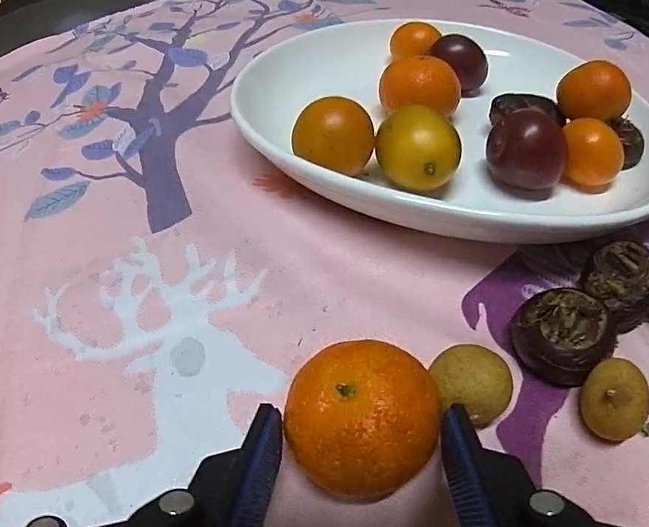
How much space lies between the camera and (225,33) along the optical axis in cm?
39.8

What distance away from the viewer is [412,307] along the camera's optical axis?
167mm

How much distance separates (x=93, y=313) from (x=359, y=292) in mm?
111

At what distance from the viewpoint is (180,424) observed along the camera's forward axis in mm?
139

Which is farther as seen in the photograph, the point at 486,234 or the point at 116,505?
the point at 486,234

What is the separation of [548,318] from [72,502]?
0.559 feet

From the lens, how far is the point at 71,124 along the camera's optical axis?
30.2cm

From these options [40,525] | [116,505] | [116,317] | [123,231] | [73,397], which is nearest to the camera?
[40,525]

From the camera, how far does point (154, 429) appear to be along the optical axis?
0.14 metres

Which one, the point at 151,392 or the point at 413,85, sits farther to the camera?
the point at 413,85

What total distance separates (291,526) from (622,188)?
0.22m

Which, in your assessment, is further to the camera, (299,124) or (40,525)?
(299,124)

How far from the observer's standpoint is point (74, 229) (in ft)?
0.70

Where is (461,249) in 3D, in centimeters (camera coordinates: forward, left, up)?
(18.2, -5.6, 0.6)

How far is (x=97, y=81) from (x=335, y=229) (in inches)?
11.77

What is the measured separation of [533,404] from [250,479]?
0.10 m

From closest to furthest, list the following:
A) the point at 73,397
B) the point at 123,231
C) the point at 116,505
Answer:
1. the point at 116,505
2. the point at 73,397
3. the point at 123,231

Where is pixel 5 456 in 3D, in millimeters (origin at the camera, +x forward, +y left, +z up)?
(127, 120, -67)

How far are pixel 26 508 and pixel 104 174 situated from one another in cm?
19.1

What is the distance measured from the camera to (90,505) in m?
0.12

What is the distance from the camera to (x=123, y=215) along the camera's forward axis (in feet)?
0.72

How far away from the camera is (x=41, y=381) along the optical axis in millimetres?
151

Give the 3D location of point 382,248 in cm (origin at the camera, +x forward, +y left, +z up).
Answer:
(18.5, -2.4, 0.6)
